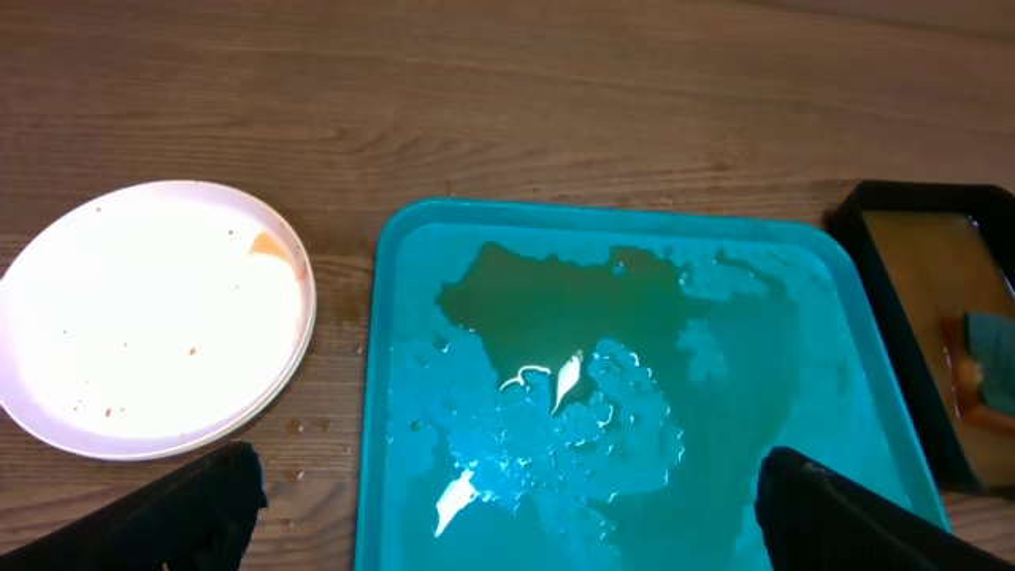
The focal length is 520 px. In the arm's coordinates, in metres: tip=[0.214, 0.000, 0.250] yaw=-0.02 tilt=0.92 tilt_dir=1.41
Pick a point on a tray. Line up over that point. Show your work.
Tray: pixel (746, 462)
Where the gripper would land: (431, 513)
Gap right in the picture ≈ 0.225 m
Gap up in the picture ≈ 0.036 m
Picture right, in the arm's axes = (cos(yaw), sin(yaw)) = (cos(-0.02), sin(-0.02)) = (1.000, -0.020)
Picture up, in the arm's axes = (-sin(yaw), cos(yaw)) = (0.020, 1.000)
Move = gap right × picture right + gap up × picture up = 0.225 × (1.000, -0.020) + 0.036 × (0.020, 1.000) = (0.226, 0.032) m
Goal = tip + move = (0.214, 0.000) + (0.226, 0.032) = (0.440, 0.032) m
Length of the move = √(0.226² + 0.032²) = 0.228 m
Already lined up (within 0.02 m)? 0.228 ≥ 0.02, so no
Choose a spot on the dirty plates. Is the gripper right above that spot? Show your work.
Dirty plates: pixel (151, 319)
Where the gripper would land: (431, 513)
Gap right in the picture ≈ -0.192 m
Gap up in the picture ≈ 0.114 m
Picture right, in the arm's axes = (cos(yaw), sin(yaw)) = (cos(-0.02), sin(-0.02)) = (1.000, -0.020)
Picture up, in the arm's axes = (-sin(yaw), cos(yaw)) = (0.020, 1.000)
Move = gap right × picture right + gap up × picture up = -0.192 × (1.000, -0.020) + 0.114 × (0.020, 1.000) = (-0.190, 0.118) m
Goal = tip + move = (0.214, 0.000) + (-0.190, 0.118) = (0.024, 0.118) m
Length of the move = √((-0.190)² + 0.118²) = 0.224 m
Lined up (within 0.02 m)? 0.224 ≥ 0.02, so no
